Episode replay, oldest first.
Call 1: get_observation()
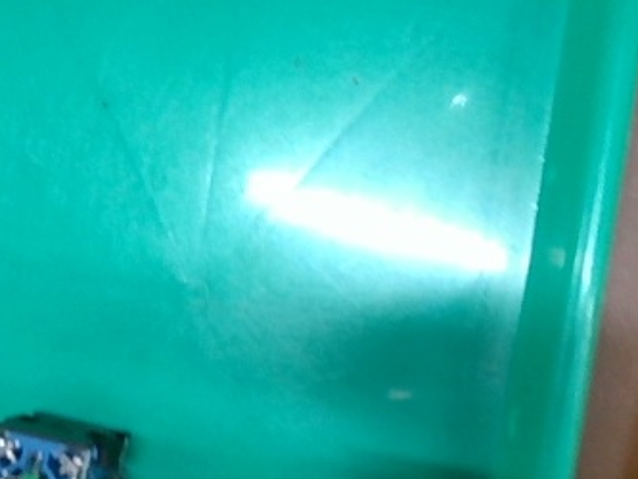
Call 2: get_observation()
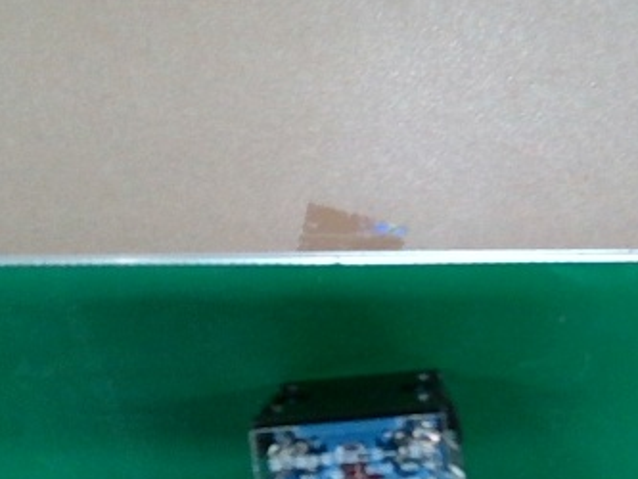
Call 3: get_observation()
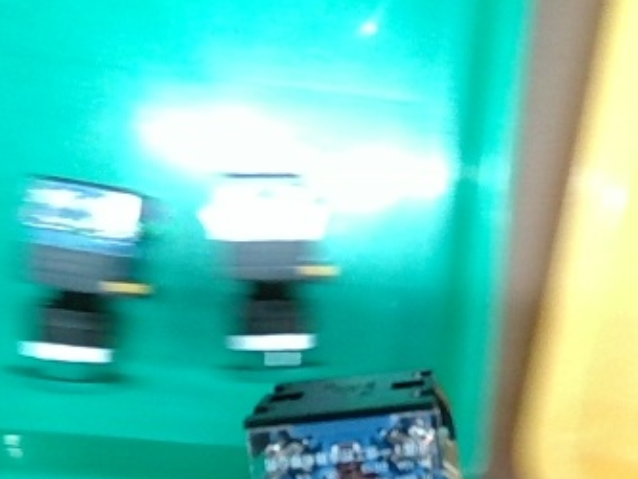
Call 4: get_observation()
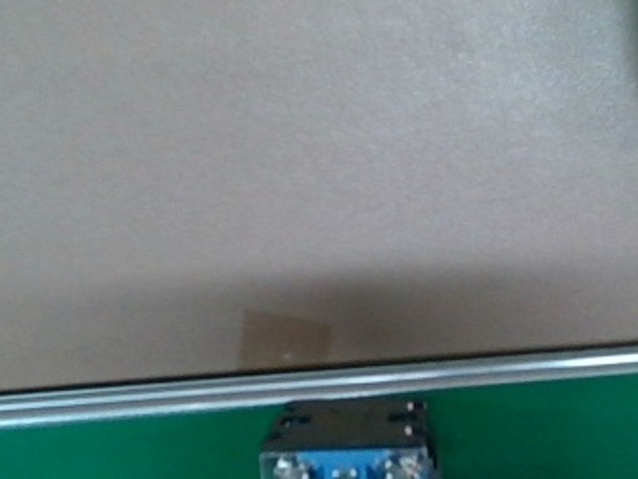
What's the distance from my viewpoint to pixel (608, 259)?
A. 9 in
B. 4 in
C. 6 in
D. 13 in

A

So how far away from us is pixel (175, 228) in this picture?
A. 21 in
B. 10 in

B

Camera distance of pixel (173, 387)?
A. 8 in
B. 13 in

A

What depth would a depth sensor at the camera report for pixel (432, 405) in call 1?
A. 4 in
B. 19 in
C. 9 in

C

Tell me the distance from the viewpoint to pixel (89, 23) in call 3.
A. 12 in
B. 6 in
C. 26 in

A

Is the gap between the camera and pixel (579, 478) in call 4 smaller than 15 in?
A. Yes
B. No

A

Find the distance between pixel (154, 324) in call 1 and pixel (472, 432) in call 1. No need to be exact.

4 in

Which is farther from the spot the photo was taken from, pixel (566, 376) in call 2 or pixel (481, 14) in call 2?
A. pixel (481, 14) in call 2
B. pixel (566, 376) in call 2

A

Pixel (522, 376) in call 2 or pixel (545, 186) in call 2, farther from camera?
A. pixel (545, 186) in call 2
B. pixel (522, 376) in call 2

A

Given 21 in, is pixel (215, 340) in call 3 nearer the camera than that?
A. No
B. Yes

B

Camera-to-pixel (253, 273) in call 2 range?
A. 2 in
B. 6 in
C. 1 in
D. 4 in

B

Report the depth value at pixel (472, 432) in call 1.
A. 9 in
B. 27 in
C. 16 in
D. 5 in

A

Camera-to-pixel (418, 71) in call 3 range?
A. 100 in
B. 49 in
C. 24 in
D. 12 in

D

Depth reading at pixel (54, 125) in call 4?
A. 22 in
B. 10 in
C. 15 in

B

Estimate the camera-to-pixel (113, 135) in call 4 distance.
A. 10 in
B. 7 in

A

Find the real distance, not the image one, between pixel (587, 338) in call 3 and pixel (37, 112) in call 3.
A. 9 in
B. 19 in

A

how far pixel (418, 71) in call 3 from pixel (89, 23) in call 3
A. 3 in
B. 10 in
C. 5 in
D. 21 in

C

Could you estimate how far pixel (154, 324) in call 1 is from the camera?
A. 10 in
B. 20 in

A

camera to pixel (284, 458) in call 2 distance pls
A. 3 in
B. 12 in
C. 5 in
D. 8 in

C

